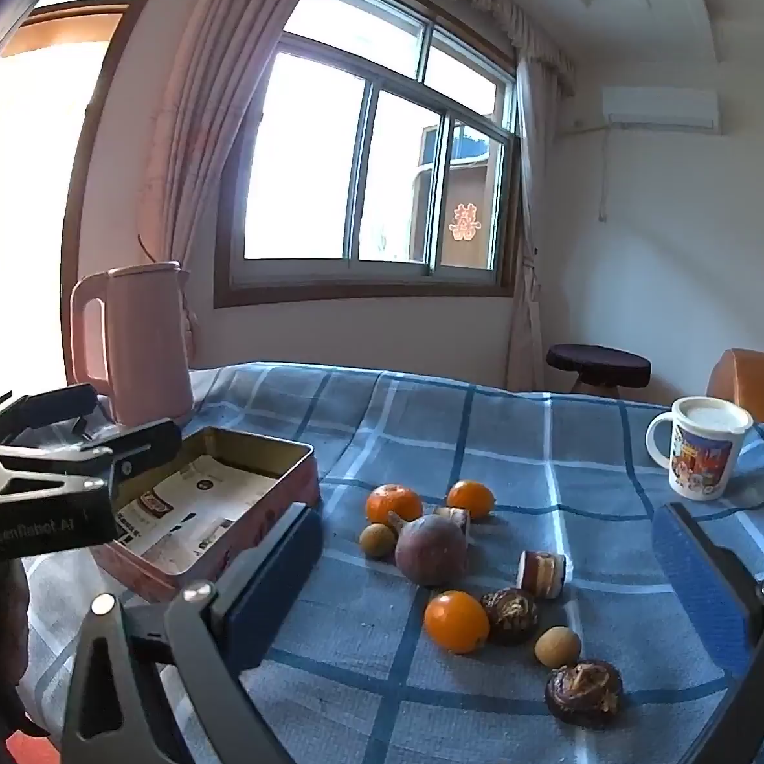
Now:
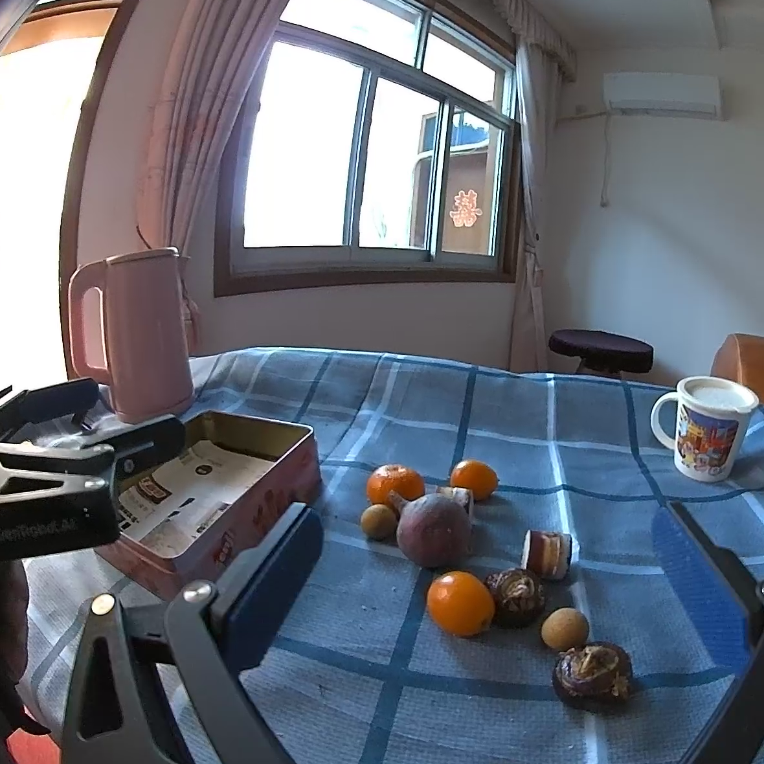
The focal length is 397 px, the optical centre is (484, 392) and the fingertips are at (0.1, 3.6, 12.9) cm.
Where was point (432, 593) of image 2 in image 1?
[430, 611]
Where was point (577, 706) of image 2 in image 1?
[568, 720]
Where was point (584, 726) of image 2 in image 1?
[575, 739]
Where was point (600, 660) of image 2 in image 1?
[591, 677]
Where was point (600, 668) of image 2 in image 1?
[590, 685]
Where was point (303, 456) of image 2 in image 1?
[304, 474]
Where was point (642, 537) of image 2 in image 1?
[635, 556]
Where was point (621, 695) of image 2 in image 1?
[610, 711]
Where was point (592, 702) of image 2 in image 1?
[582, 717]
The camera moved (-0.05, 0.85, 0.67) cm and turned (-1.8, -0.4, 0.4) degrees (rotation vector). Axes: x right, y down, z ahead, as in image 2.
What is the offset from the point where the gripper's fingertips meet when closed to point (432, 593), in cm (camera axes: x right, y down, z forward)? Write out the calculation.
In image 1: (430, 611)
Lens distortion: too large to triangulate
Depth by eye ≈ 20.6 cm
Right of the camera ≈ -3.0 cm
Down from the camera ≈ 11.5 cm
From the fingertips = (right, down, depth) - fingertips = (-3.0, 11.5, 20.6) - (0.1, 3.6, 12.9) = (-3.1, 7.9, 7.7) cm
Between the fingers? no
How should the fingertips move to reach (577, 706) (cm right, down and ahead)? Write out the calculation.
In image 1: (568, 720)
Lens distortion: too large to triangulate
Depth by eye ≈ 14.8 cm
Right of the camera ≈ 4.6 cm
Down from the camera ≈ 15.6 cm
From the fingertips = (right, down, depth) - fingertips = (4.6, 15.6, 14.8) - (0.1, 3.6, 12.9) = (4.5, 12.0, 1.9) cm
Between the fingers? no
